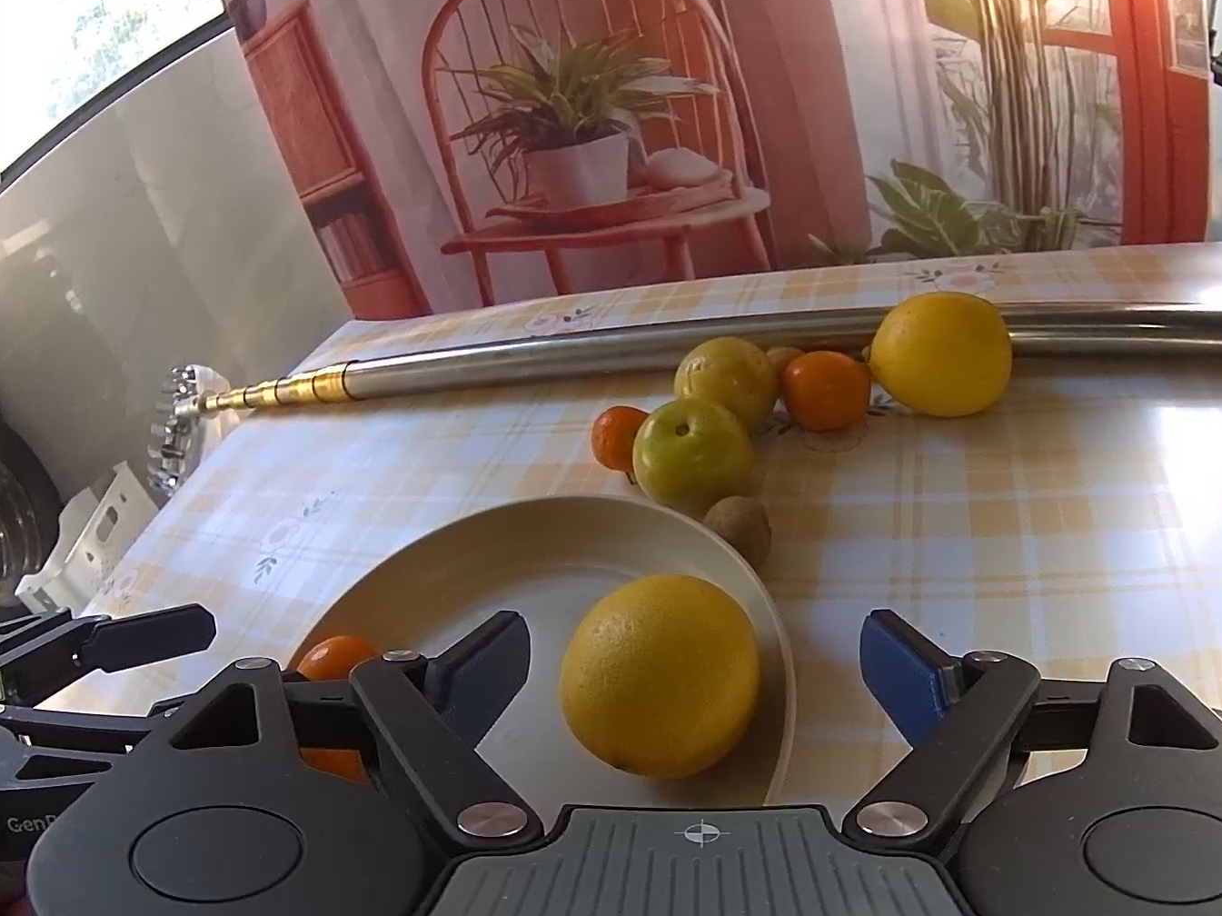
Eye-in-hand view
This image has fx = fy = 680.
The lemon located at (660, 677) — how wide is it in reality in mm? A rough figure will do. 54
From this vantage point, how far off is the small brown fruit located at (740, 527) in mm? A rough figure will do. 242
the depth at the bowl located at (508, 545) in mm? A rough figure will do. 270
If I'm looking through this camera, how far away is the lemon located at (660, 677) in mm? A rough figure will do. 165
